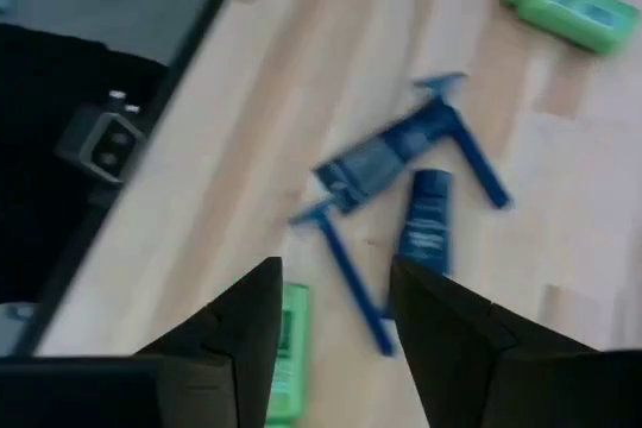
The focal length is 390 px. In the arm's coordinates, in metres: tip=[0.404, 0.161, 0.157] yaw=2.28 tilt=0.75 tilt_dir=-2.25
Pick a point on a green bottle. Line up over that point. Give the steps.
Green bottle: at (598, 23)
Spot straight below the gripper: (365, 327)
Gap right in the picture ≈ 0.185 m
Gap up in the picture ≈ 0.212 m
Picture right, in the arm's axes = (cos(yaw), sin(yaw)) = (cos(2.28), sin(2.28)) = (-0.651, 0.759)
Picture up, in the arm's axes = (-sin(yaw), cos(yaw)) = (-0.759, -0.651)
Move = gap right × picture right + gap up × picture up = 0.185 × (-0.651, 0.759) + 0.212 × (-0.759, -0.651) = (-0.281, 0.002) m
New position = tip + move = (0.404, 0.161) + (-0.281, 0.002) = (0.123, 0.163) m
Distance to move = √((-0.281)² + 0.002²) = 0.281 m
Lined up before moving (within 0.02 m)? 0.281 ≥ 0.02, so no
